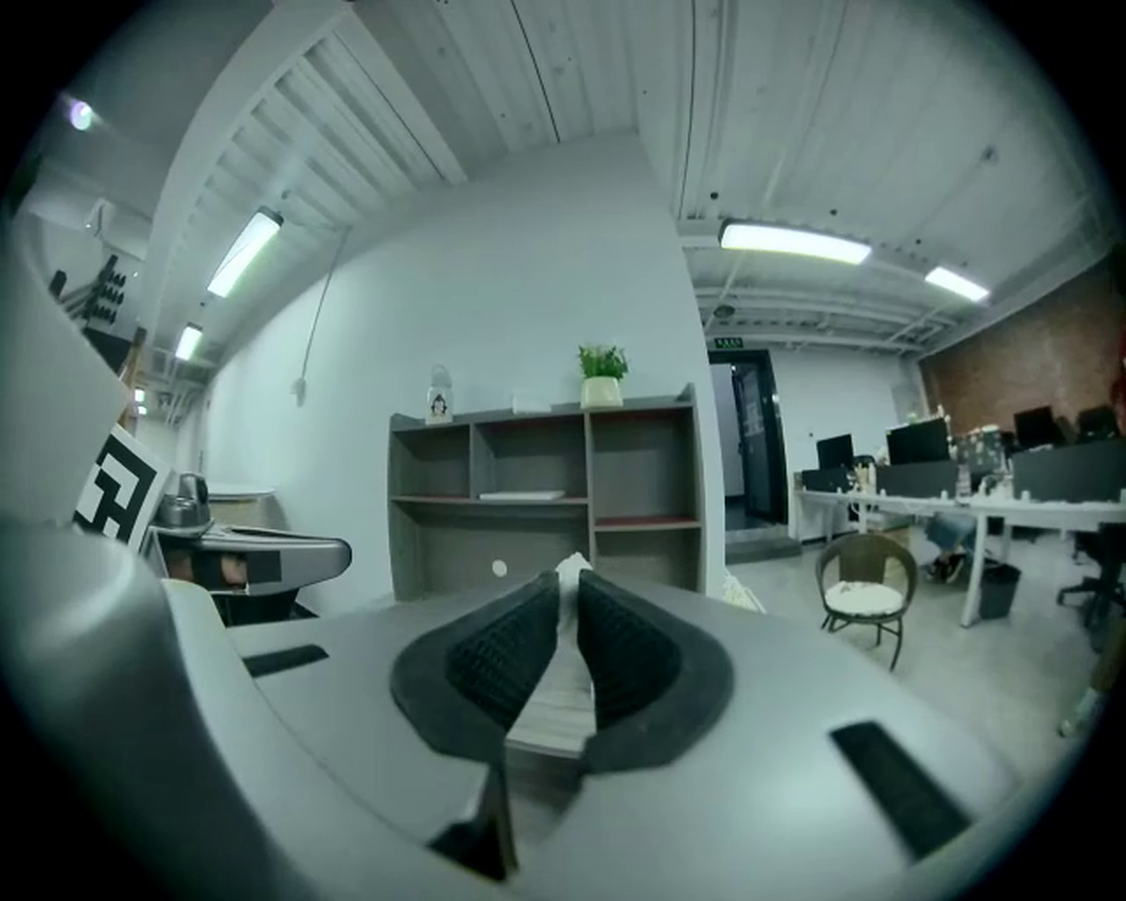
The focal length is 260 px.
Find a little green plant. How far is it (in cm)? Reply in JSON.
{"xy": [600, 361], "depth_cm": 62.4}
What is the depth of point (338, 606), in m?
0.867
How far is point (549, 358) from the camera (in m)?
0.795
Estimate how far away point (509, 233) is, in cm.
90.5
